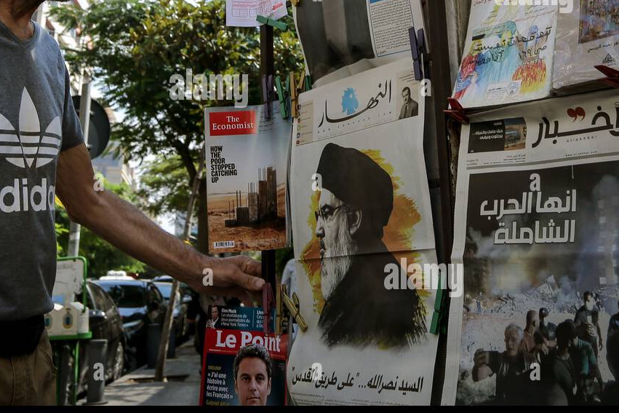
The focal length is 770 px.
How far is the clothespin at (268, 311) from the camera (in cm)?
218.2
